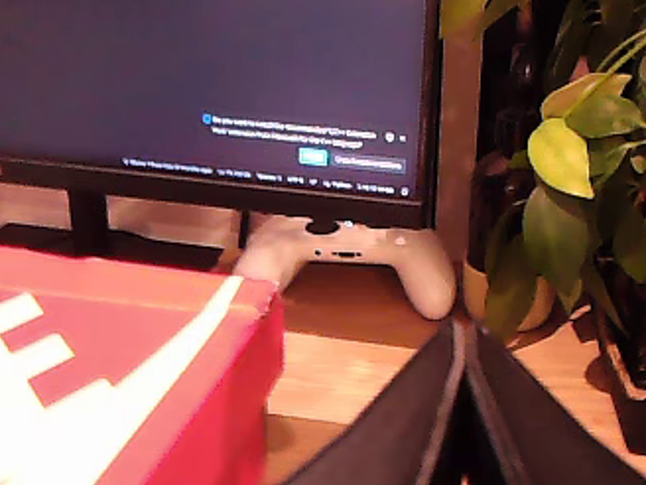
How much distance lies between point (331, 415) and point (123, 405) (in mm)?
193

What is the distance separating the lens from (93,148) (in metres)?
0.55

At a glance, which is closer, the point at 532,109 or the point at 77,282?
the point at 77,282

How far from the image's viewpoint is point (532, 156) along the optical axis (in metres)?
0.47

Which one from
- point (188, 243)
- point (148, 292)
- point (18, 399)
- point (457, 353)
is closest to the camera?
point (457, 353)

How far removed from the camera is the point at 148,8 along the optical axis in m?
0.51

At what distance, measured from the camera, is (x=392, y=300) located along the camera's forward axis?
2.150 feet

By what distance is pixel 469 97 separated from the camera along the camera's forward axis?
0.57m

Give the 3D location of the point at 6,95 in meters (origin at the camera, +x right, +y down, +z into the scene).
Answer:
(-0.185, -0.088, 0.558)

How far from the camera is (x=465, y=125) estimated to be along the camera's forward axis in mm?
586

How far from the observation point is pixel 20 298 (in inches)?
17.48

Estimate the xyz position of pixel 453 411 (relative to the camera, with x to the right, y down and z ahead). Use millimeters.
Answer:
(16, 20, 109)

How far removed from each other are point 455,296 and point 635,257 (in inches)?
6.53

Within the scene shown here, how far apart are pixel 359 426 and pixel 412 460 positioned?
10 millimetres

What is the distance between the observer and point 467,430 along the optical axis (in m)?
0.11

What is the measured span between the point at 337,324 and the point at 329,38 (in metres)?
0.22

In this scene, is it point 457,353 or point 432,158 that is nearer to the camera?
point 457,353

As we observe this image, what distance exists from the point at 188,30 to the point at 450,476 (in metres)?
0.43

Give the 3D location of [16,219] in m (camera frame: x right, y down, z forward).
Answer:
(-0.244, -0.021, 0.771)

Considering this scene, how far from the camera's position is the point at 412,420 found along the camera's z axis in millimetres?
100

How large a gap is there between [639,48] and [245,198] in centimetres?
23.8

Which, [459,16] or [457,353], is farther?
[459,16]

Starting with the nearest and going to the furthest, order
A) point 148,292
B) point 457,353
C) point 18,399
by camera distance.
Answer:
point 457,353 < point 18,399 < point 148,292
